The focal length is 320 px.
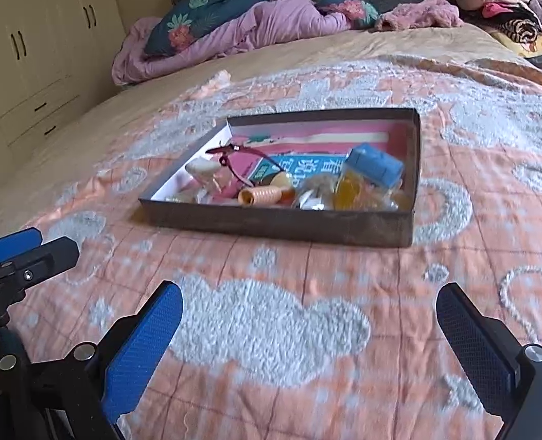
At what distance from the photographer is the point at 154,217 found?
1.187ft

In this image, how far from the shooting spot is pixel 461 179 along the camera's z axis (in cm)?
28.6

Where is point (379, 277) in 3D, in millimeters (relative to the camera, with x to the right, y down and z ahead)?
(85, 46, 237)

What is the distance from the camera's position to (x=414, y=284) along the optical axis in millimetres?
219

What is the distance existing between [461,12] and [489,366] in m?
2.015

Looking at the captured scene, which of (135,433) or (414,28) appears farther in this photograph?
(414,28)

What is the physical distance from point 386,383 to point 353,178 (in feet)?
0.556

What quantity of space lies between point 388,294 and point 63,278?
1.224 ft

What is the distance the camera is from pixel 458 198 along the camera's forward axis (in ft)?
0.874

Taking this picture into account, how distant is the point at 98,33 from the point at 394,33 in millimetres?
2483

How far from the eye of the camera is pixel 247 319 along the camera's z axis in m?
0.242

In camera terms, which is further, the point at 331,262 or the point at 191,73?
the point at 191,73

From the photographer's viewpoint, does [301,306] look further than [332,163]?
No

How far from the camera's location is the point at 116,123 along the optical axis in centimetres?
93.7

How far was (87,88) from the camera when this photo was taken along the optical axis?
218.9cm

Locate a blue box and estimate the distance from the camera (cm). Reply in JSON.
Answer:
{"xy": [376, 164], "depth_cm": 24.3}

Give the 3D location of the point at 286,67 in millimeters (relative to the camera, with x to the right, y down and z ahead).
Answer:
(39, -475, 905)

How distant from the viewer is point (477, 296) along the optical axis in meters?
0.189

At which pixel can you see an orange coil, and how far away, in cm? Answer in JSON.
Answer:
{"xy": [263, 195], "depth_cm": 29.5}
